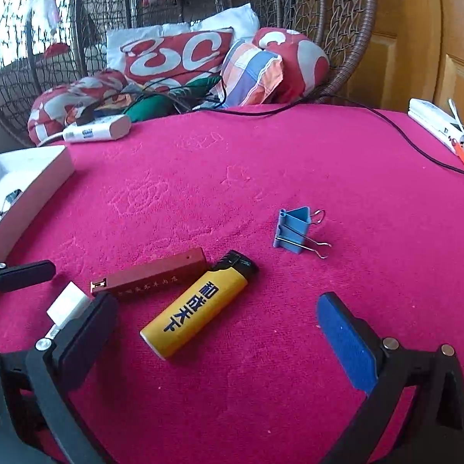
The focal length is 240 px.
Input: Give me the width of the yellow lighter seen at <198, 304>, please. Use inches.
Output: 0.9 in
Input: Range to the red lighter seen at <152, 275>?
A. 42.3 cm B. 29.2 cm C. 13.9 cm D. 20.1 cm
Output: C
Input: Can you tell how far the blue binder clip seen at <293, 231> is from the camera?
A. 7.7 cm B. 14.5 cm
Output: B
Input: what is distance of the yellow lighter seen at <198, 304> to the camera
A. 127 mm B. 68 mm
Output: A
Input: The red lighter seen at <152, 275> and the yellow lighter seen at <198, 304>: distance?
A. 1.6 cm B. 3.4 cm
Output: B
